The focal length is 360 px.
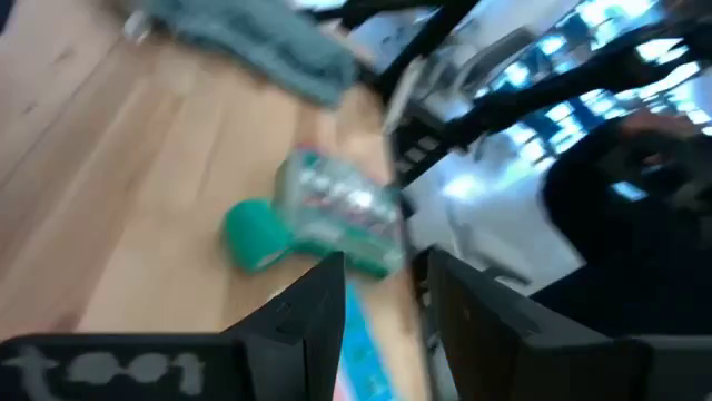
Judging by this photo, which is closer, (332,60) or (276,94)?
(276,94)

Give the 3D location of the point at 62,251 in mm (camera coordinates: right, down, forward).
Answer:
(-201, 32, 243)

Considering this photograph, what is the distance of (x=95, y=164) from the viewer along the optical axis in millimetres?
292

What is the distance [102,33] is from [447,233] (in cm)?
230.8

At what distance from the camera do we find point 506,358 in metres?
0.06

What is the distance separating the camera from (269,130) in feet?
1.52

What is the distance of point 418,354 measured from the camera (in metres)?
0.41

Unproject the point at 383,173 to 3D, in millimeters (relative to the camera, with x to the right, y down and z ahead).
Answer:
(41, -51, 593)

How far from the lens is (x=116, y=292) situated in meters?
0.25

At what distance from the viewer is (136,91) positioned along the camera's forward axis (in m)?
0.36

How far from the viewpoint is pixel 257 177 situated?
1.315ft

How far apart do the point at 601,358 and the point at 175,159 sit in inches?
14.55

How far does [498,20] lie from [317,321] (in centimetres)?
423.7

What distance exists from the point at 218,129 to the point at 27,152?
17.1 centimetres

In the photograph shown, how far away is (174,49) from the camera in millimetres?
432

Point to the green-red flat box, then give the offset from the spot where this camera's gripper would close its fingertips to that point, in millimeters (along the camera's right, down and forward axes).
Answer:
(333, 206), offset (-37, -17, 270)

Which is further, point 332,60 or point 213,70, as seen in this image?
point 332,60

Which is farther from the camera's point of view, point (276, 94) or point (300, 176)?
point (276, 94)
